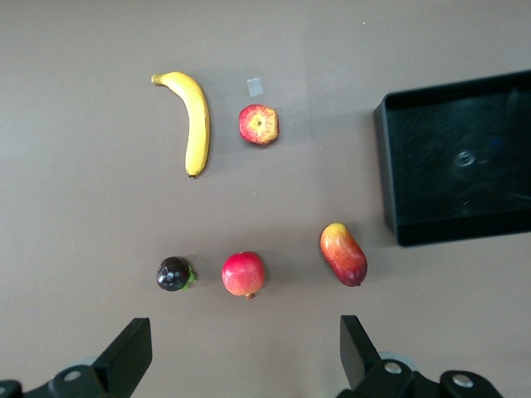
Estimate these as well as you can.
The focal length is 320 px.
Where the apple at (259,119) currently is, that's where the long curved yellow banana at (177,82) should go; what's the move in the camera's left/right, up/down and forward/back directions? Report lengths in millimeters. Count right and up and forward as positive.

(140, -72, -30)

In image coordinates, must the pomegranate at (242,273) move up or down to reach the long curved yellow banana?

up

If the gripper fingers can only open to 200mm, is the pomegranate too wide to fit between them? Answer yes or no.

No

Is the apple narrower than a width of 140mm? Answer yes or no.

Yes

